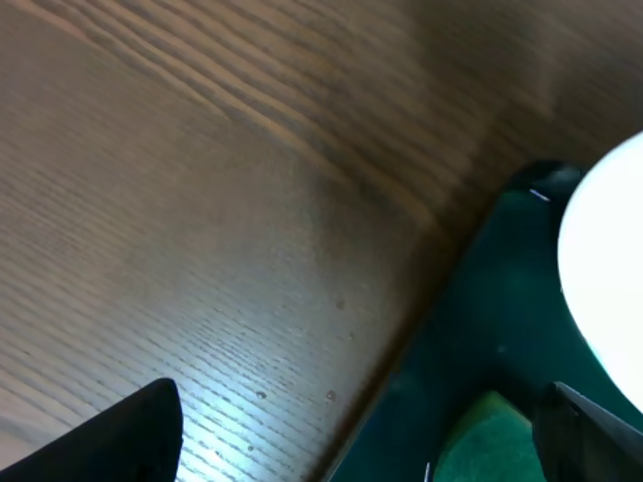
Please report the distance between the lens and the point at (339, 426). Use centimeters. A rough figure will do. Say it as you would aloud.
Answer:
Twenty-four centimetres.
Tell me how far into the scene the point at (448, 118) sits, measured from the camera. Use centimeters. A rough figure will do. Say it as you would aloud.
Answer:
Twenty-five centimetres.
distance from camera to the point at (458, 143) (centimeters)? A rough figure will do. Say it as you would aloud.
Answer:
Twenty-five centimetres.
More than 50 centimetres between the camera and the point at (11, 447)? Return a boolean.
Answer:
False
